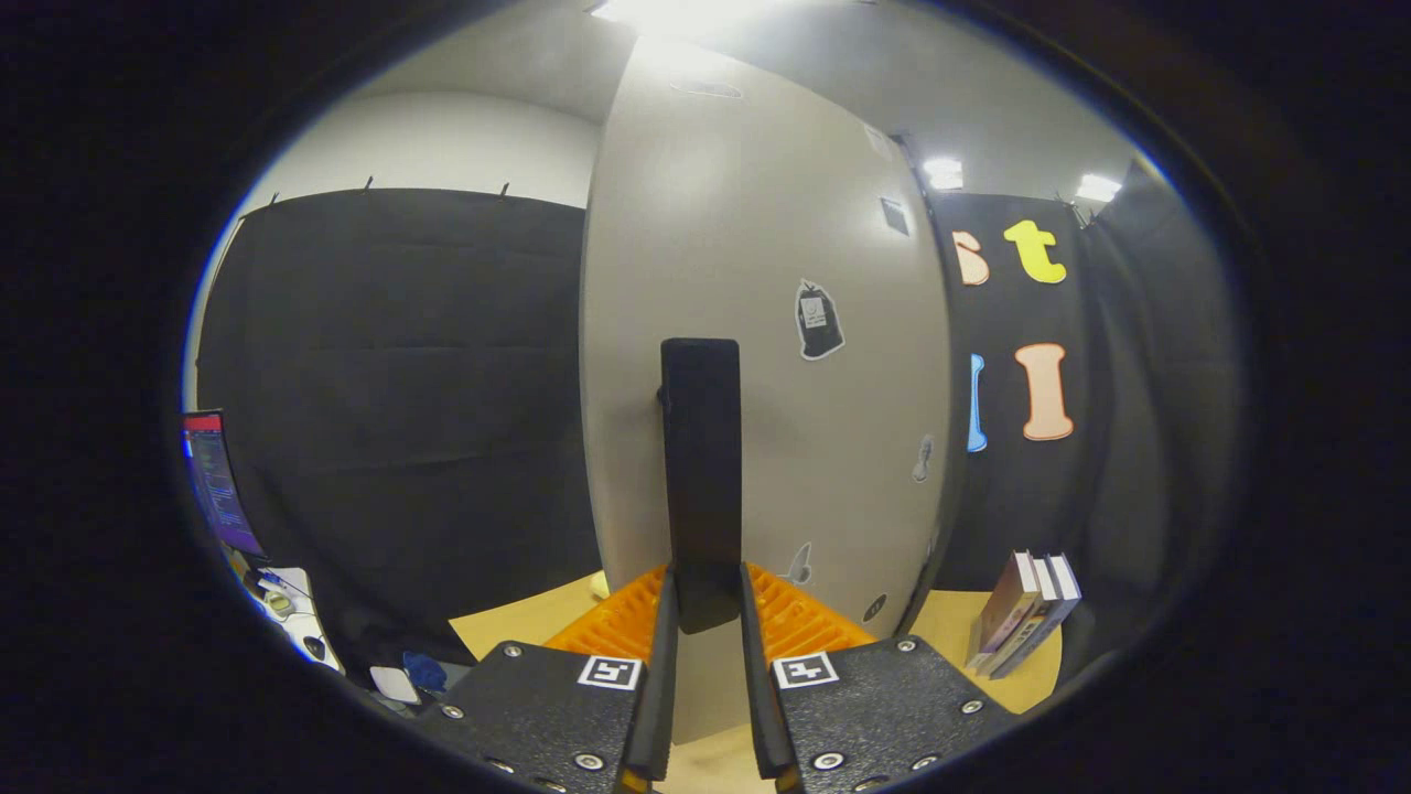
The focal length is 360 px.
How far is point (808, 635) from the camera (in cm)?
9.1
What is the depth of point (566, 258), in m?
0.948
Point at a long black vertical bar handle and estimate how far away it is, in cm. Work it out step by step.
Location: (698, 395)
Opposite edges: (667, 486), (741, 484)
Apparent size = √((741 - 667)² + (486 - 484)²) = 74 px
True size ≈ 2.9 cm
Depth = focal length × true size / apparent size = 360 × 2.9 / 74 = 14.1 cm
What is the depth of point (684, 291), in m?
0.166
